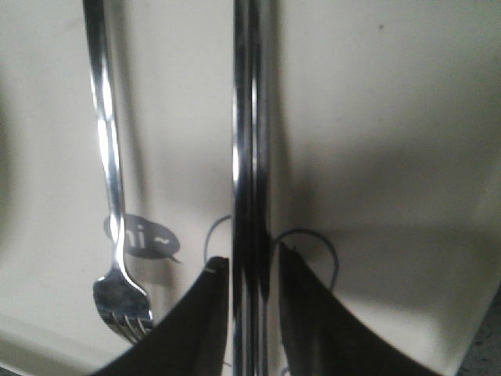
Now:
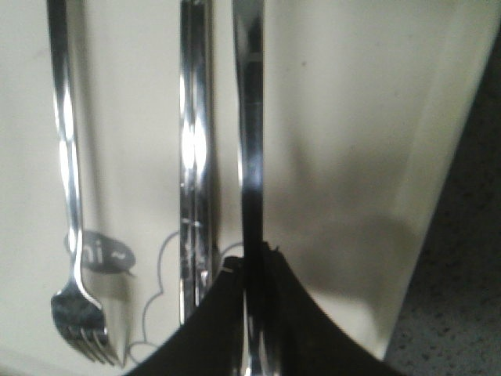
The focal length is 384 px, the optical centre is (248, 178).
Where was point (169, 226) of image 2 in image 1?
[216, 212]
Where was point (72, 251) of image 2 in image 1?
[114, 238]
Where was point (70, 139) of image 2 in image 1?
[109, 117]
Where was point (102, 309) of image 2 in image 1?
[146, 295]
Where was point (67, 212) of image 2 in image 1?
[108, 196]
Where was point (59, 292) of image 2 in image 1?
[101, 278]
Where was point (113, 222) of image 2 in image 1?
[156, 206]
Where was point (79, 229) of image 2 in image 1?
[121, 215]
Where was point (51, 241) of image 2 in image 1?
[91, 225]
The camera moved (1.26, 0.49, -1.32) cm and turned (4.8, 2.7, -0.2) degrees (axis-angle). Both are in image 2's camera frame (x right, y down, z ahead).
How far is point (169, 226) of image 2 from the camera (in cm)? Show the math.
Same point in image 1: (216, 212)
Lens distortion: small
With the camera's turn undone = (216, 212) rotated by (-4.8, -2.7, 0.2) degrees = (197, 245)
Shift in x = 197 - 169 = 28 px
Pixels from centre = 197 - 248 = -51 px
Depth = (focal length × move right - pixels from centre × move ahead) / shift = (384 × 1.26 - (-51) × (-1.32)) / 28 = (483.84 - 67.32) / 28 = 416.52 / 28 = 14.9 cm
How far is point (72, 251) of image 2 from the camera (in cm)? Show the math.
Same point in image 1: (114, 238)
Lens distortion: small
With the camera's turn undone = (114, 238) rotated by (-4.8, -2.7, 0.2) degrees = (91, 272)
Shift in y = 272 - 251 = 21 px
Pixels from centre = 272 - 178 = 94 px
Depth = (focal length × move down - pixels from centre × move ahead) / shift = (384 × 0.49 - 94 × (-1.32)) / 21 = (188.16 - (-124.08)) / 21 = 312.24 / 21 = 14.9 cm
